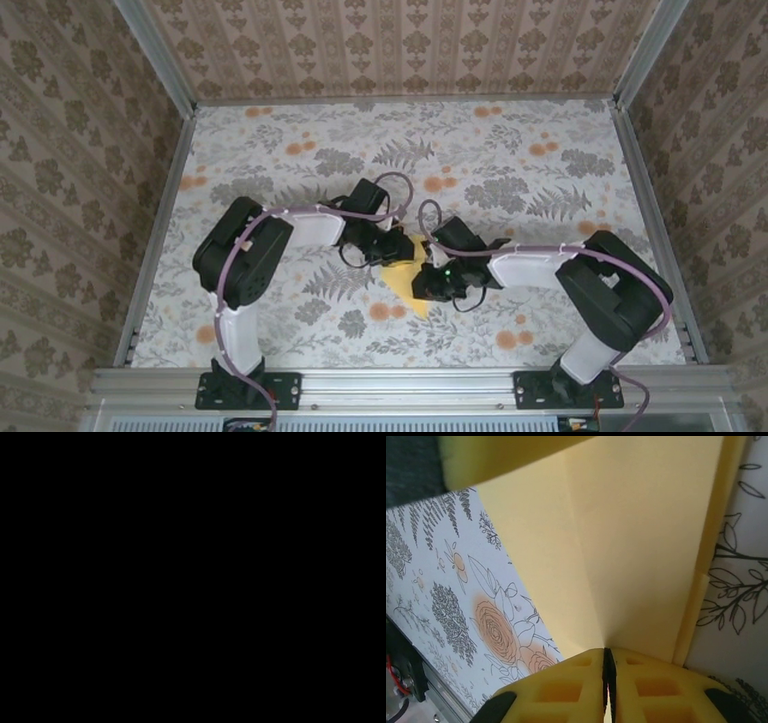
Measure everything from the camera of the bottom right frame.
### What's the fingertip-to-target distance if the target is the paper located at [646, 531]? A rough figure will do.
0.05 m

